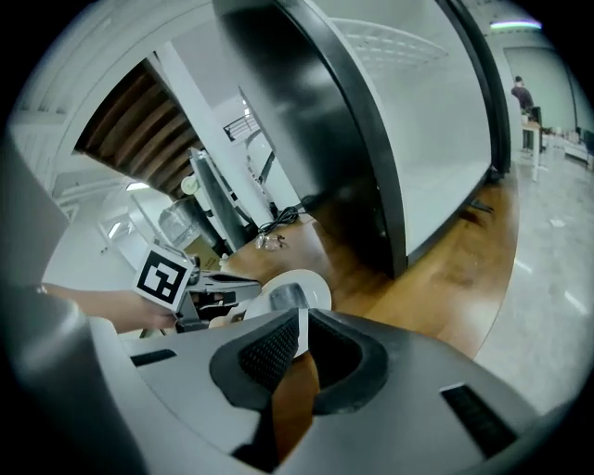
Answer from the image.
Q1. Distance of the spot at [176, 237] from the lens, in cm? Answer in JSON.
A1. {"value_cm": 189.9}

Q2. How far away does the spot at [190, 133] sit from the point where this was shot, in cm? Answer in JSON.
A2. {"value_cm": 168.4}

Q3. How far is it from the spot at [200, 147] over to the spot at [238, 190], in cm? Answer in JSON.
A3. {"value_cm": 209.2}

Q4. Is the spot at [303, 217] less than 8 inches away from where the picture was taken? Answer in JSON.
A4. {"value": false}

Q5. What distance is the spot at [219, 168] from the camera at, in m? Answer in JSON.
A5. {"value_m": 1.015}

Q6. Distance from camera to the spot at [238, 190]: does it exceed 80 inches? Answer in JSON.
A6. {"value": false}

